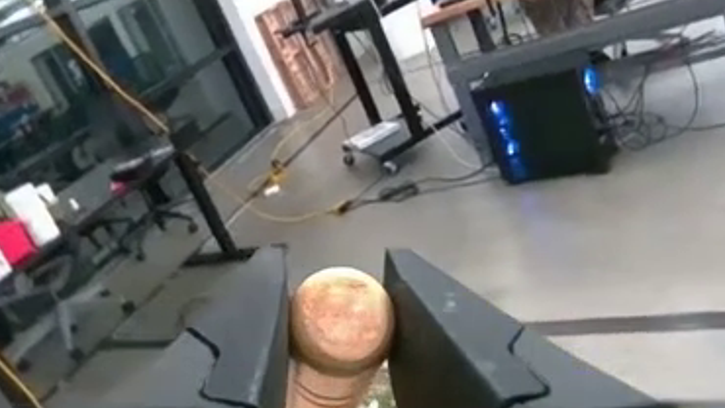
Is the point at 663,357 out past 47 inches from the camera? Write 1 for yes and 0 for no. 1
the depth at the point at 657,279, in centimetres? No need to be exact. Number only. 212
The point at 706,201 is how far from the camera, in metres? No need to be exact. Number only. 2.38
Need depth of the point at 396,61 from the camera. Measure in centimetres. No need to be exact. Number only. 355
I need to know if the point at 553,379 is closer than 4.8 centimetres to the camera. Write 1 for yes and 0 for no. 0
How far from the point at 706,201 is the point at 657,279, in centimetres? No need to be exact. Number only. 45
